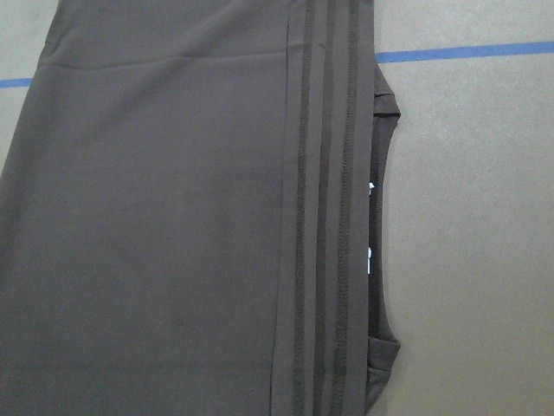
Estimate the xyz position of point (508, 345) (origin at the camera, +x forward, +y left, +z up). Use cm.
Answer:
(24.7, -14.3, -8.6)

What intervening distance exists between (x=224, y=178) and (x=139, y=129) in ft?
0.328

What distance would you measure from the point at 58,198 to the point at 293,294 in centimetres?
23.0

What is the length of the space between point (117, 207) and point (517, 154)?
1.029 ft

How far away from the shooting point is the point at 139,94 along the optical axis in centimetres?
37.6

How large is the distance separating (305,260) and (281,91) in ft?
0.485

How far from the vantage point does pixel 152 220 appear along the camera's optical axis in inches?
12.98

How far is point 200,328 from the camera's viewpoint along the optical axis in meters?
0.293

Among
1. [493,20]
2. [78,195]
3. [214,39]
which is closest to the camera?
[493,20]

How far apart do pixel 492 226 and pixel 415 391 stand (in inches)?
4.72

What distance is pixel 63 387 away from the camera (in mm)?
300

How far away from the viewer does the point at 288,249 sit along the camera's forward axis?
0.973 ft

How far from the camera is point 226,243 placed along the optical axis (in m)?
0.309

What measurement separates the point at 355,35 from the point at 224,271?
0.226 metres

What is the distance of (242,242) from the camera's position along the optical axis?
1.006ft

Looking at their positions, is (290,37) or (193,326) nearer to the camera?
(193,326)

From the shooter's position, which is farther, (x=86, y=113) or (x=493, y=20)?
(x=86, y=113)

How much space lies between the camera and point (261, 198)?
0.314 m

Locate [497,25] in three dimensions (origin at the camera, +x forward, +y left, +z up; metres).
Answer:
(0.317, -0.174, 0.144)

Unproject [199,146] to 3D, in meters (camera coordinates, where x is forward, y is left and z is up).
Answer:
(0.342, 0.067, 0.052)

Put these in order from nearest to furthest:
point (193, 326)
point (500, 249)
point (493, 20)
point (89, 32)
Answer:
point (500, 249), point (193, 326), point (493, 20), point (89, 32)

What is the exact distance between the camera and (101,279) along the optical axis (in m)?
0.322

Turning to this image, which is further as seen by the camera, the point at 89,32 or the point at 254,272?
the point at 89,32
